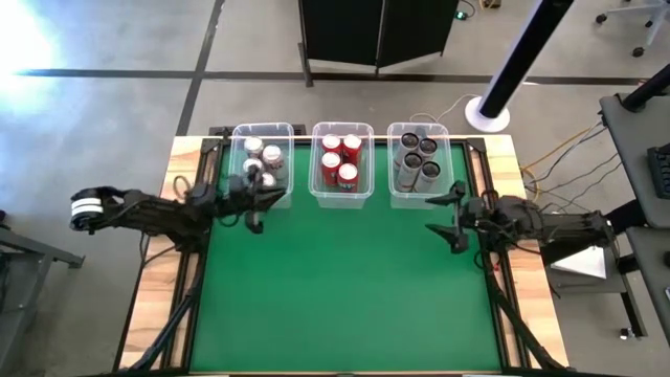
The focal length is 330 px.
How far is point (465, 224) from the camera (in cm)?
84.0
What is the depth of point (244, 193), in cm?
86.9
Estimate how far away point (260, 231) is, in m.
0.85
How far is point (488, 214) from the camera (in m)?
0.84
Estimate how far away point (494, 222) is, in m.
0.84
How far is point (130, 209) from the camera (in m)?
0.72
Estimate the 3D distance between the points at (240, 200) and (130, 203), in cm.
23.8
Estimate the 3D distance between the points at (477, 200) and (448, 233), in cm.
11.6
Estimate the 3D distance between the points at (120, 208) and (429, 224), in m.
0.72
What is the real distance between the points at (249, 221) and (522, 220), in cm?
67.3
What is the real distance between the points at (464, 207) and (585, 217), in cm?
31.1
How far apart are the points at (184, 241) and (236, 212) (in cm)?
17.6
